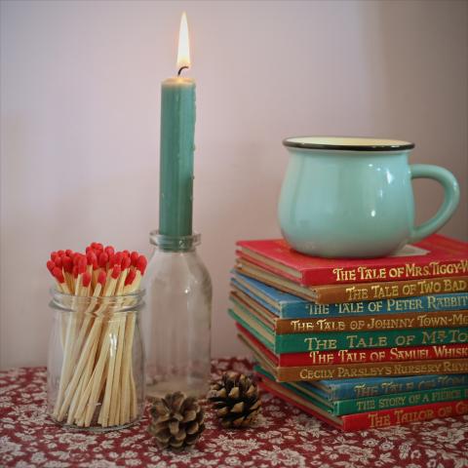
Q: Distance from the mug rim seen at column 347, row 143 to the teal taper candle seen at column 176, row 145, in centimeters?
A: about 13.5cm
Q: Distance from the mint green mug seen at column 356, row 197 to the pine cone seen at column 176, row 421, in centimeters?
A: about 18.6cm
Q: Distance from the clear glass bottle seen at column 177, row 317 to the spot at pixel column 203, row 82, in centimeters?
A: about 17.5cm
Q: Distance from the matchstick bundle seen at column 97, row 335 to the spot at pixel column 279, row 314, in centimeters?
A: about 11.3cm
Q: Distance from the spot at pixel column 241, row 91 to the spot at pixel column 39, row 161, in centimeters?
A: about 15.5cm
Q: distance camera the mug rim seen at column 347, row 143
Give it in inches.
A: about 31.8in
